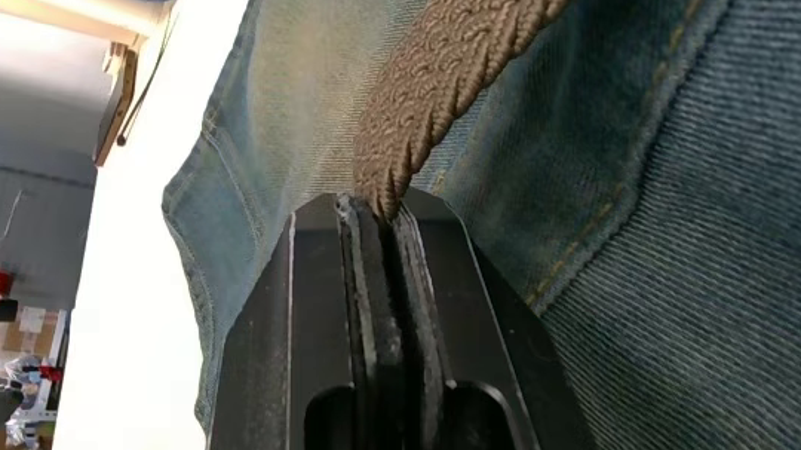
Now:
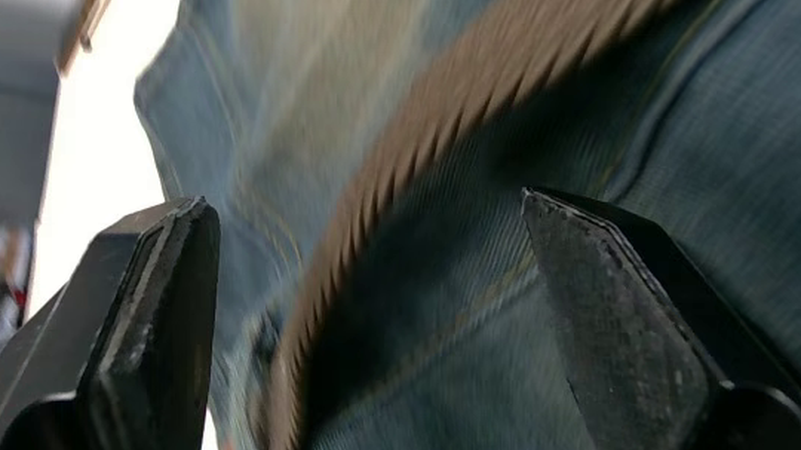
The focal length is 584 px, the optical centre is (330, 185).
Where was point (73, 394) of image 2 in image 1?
on the gripper
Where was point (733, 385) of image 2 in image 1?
on the gripper
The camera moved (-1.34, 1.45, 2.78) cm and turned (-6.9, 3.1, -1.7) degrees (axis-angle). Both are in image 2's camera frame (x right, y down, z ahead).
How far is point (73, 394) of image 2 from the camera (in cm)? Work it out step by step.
Same point in image 1: it moves with the camera, so can't triangulate
Depth ~ 5.5 cm
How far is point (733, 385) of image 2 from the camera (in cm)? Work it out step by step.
Same point in image 1: it moves with the camera, so can't triangulate
Depth ~ 5.4 cm
